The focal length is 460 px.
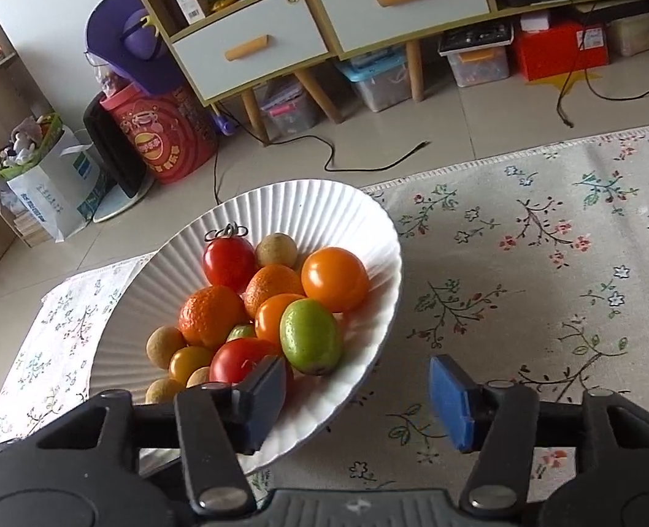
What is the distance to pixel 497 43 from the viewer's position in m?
0.89

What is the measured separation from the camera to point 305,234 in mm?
286

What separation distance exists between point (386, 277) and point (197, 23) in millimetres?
1012

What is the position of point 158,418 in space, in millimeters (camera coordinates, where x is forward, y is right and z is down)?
(89, -36, 33)

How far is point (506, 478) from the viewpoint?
59mm

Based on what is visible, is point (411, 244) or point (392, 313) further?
point (411, 244)

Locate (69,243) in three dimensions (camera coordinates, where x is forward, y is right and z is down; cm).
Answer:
(145.5, -91.6, -6.9)

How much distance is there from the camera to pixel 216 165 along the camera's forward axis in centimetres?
129.4

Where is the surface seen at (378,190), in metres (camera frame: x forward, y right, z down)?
(0.324, 0.039, -0.053)

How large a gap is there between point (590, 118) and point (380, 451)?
869 mm

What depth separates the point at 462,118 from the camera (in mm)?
962

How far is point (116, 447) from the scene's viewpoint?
0.07m

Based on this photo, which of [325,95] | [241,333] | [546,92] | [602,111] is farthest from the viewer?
[325,95]

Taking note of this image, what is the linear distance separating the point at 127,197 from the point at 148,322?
1.27 m

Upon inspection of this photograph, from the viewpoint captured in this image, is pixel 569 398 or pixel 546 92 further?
pixel 546 92

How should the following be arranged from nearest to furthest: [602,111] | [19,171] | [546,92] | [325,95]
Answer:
1. [602,111]
2. [546,92]
3. [325,95]
4. [19,171]

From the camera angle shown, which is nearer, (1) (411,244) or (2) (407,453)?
(2) (407,453)

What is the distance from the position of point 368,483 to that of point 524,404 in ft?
0.42

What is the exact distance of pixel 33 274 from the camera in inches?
57.09

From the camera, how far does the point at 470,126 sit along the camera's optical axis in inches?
36.50

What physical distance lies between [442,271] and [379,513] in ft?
0.70

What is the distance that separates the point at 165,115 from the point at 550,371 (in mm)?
1286

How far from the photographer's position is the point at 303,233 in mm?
288
